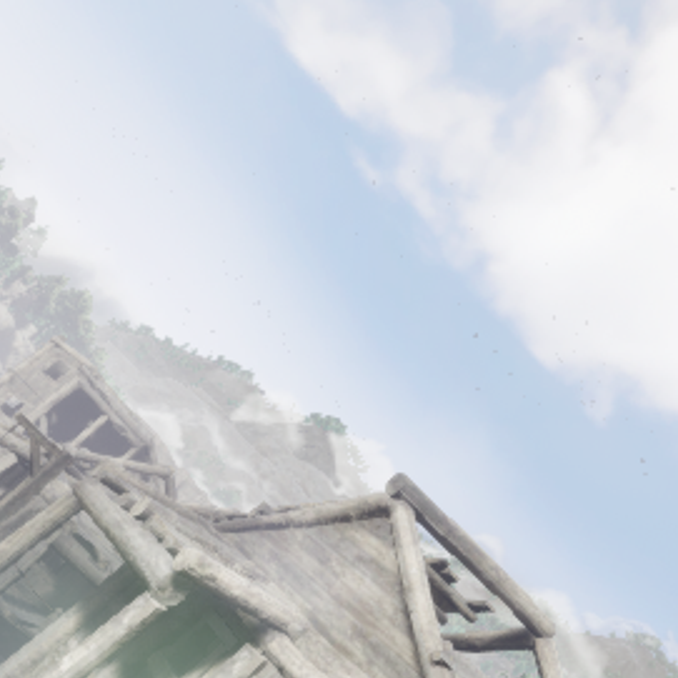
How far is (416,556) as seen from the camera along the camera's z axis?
11818 millimetres

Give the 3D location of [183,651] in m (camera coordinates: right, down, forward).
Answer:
(-2.68, 5.47, 13.20)

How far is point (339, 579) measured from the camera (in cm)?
1259

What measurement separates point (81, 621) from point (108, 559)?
292 inches

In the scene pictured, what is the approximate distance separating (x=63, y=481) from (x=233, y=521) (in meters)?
12.7

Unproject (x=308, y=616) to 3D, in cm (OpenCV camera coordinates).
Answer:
(-48, 458, 1240)

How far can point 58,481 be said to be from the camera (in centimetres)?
2591

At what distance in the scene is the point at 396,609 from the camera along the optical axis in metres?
11.4

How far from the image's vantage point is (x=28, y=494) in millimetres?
17262

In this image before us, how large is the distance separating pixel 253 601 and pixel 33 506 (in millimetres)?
15033

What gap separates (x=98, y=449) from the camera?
44.4m

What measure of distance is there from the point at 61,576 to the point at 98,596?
30.5 ft

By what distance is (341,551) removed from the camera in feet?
42.8

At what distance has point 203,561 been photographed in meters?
11.3

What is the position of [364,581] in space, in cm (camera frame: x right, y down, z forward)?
(41, 392, 1219)

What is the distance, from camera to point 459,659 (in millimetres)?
10494

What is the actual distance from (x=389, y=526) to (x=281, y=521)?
8.41ft
